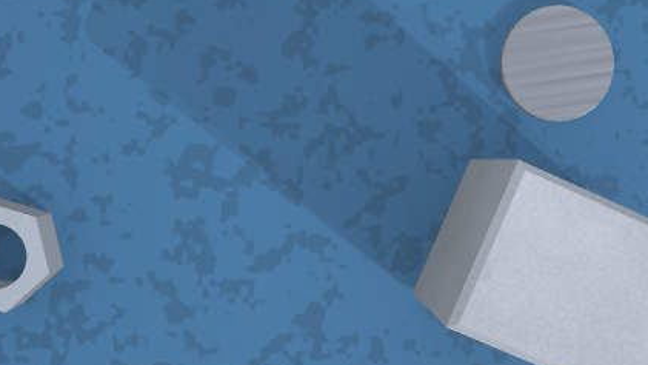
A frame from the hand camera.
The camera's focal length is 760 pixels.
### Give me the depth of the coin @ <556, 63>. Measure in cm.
16.2 cm

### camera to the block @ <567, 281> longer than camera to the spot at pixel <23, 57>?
no

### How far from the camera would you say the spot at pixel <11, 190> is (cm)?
15.8 cm

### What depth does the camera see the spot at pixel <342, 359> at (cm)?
16.3 cm

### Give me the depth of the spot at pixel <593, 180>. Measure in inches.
6.5 in

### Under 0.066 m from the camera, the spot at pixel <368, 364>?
no

